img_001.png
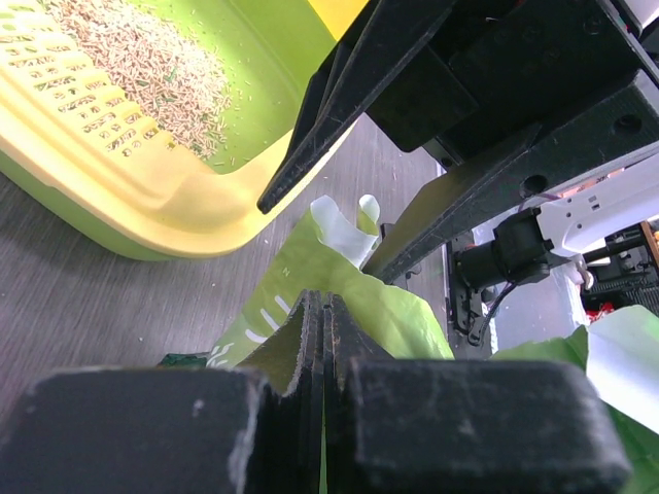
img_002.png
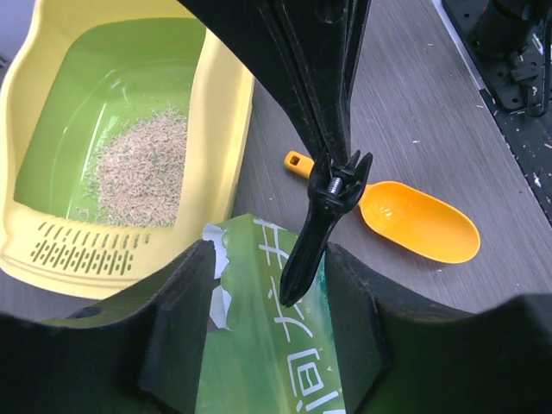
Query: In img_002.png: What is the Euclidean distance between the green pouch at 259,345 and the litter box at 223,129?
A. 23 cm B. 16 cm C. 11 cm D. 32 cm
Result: A
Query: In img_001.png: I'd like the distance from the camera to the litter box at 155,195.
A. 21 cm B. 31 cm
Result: A
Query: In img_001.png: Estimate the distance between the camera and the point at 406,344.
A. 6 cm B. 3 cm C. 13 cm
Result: C
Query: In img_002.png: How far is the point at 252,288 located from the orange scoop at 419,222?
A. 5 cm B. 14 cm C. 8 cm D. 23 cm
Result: D
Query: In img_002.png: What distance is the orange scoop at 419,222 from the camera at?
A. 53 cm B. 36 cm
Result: B
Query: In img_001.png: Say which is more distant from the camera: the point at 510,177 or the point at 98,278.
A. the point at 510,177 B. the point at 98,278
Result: B
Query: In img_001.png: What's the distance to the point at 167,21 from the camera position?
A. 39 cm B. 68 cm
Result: A
